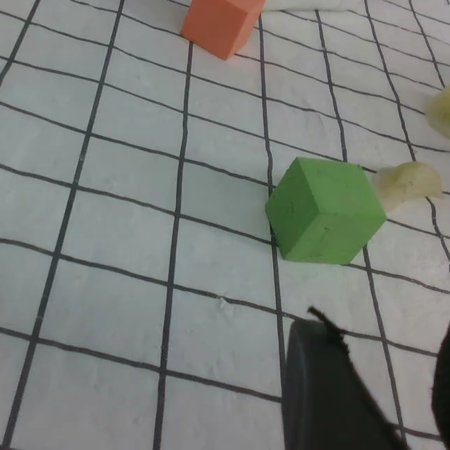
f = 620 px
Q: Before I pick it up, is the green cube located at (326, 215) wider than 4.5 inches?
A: nope
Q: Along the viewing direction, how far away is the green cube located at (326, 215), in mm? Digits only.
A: 268
